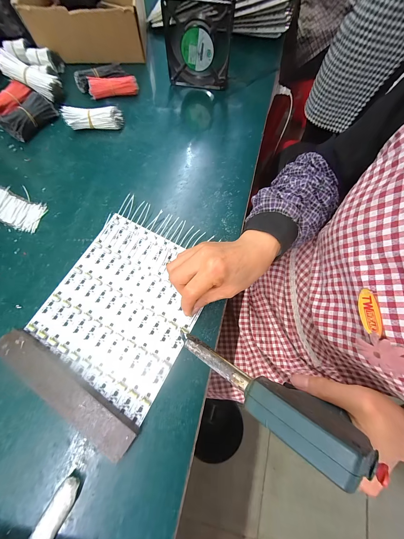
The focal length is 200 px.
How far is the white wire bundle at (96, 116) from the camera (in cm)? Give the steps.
Edges: (62, 118), (123, 118)
Real size ≈ 11.6 cm
Apparent size = 123 − 62 = 61 px
Depth = focal length × real size / apparent size = 200 × 11.6 / 61 = 38.0 cm
